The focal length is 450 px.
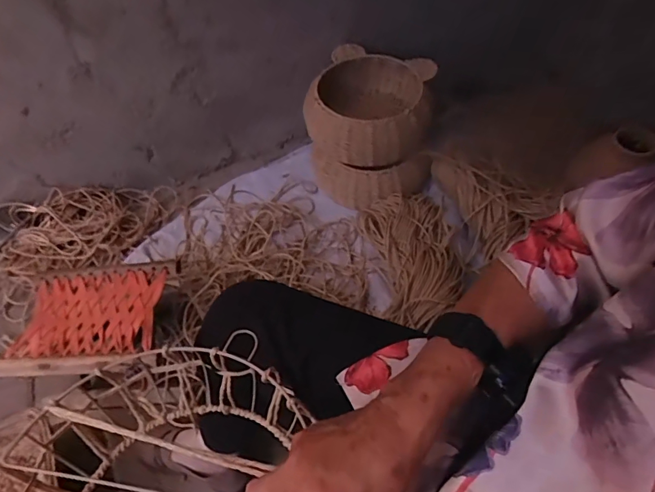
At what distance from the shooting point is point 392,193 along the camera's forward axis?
115.9 cm

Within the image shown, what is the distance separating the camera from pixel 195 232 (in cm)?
119.8

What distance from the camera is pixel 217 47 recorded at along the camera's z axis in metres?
1.070

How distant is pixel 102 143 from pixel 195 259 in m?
0.392

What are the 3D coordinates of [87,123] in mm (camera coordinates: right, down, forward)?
(-585, -297, 1089)

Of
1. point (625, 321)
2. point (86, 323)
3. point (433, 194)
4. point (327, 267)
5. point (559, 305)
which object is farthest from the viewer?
point (433, 194)

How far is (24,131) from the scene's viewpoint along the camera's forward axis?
3.410 ft

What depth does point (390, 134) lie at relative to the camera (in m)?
1.070

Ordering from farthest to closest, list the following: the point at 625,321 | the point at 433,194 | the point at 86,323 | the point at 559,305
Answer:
the point at 433,194 > the point at 86,323 > the point at 559,305 > the point at 625,321

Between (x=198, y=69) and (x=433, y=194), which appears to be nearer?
(x=198, y=69)

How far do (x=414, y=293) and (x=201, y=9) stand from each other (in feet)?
2.542

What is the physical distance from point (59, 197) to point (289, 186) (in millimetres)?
600

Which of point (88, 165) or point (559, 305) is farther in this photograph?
point (88, 165)

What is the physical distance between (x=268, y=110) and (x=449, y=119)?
51.2cm

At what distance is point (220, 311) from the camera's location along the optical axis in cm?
47.2

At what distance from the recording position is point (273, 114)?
1305 millimetres

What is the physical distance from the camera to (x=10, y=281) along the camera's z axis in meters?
1.091

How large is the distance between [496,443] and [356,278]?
78.9 cm

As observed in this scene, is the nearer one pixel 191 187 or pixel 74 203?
pixel 74 203

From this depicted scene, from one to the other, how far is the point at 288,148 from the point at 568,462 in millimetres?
1269

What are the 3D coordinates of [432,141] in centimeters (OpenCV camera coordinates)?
(27.1, -26.9, 114.9)

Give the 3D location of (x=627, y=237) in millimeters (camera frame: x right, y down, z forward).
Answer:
(202, -6, 300)

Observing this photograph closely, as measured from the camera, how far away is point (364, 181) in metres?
1.154
